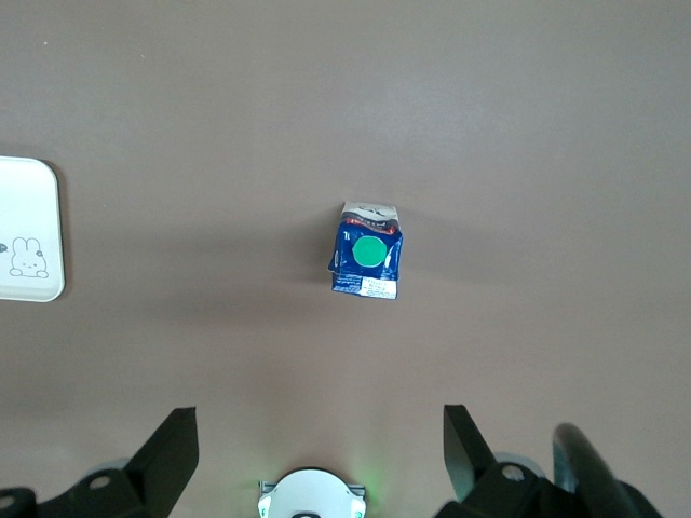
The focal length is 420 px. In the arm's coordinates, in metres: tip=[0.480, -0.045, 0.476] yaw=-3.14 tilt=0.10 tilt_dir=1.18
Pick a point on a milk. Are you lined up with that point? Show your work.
Milk: at (366, 254)
Spot straight below the gripper: (345, 261)
Error right in the picture: about 0.023 m
Error up in the picture: about 0.009 m
Picture right, in the arm's axes = (cos(yaw), sin(yaw)) = (cos(-3.14), sin(-3.14)) = (-1.000, -0.002)
Picture up, in the arm's axes = (-sin(yaw), cos(yaw)) = (0.002, -1.000)
Move = error right * picture right + error up * picture up = 0.023 * (-1.000, -0.002) + 0.009 * (0.002, -1.000) = (-0.023, -0.009) m
New position = tip + move = (0.480, -0.045) + (-0.023, -0.009) = (0.457, -0.054) m
Distance to move = sqrt((-0.023)^2 + (-0.009)^2) = 0.025 m
Lined up (within 0.02 m)? 0.025 >= 0.02, so no
